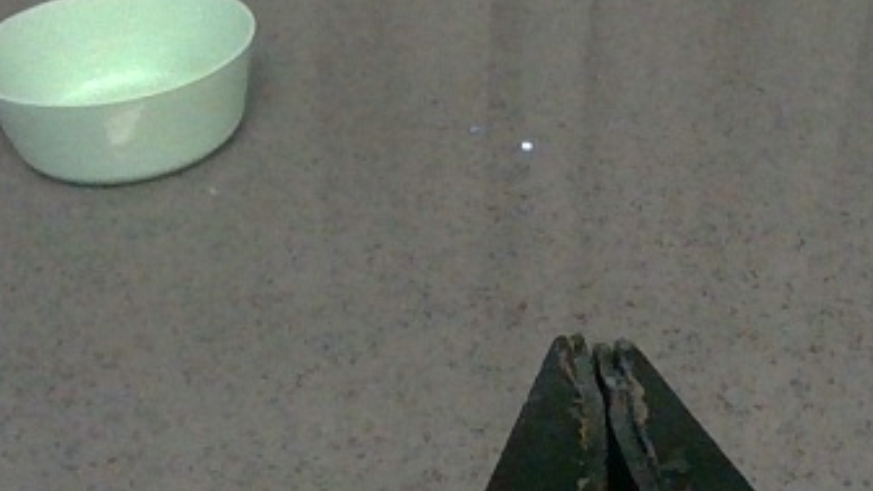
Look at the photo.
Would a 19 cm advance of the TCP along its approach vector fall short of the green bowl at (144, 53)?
Yes
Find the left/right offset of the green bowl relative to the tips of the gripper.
16.6 cm left
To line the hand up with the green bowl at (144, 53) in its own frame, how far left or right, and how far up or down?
16.6 cm left, 14.7 cm down
